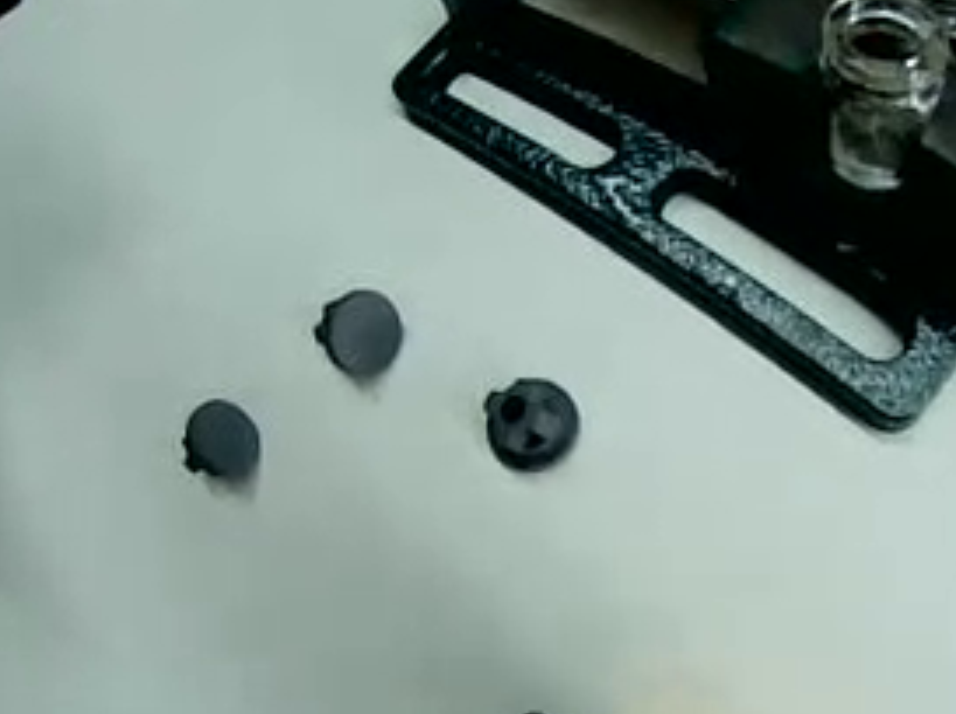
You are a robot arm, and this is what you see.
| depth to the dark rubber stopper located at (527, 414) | 5.4 inches |
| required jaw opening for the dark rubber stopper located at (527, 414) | 0.7 inches |
